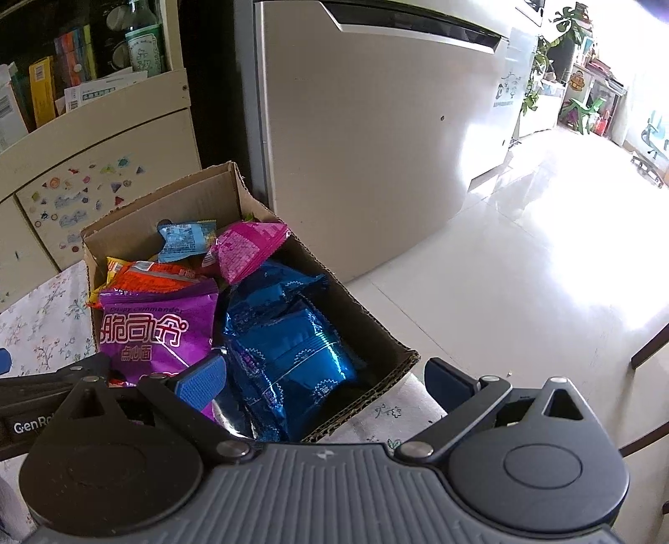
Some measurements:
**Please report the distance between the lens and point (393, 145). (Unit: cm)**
47.5 centimeters.

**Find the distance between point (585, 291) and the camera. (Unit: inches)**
29.2 inches.

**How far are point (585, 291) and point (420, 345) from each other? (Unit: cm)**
66.1 centimeters.

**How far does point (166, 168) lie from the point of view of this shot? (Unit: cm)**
36.7 centimeters.

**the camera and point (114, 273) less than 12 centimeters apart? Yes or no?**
No.

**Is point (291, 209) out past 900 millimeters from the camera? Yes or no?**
No.

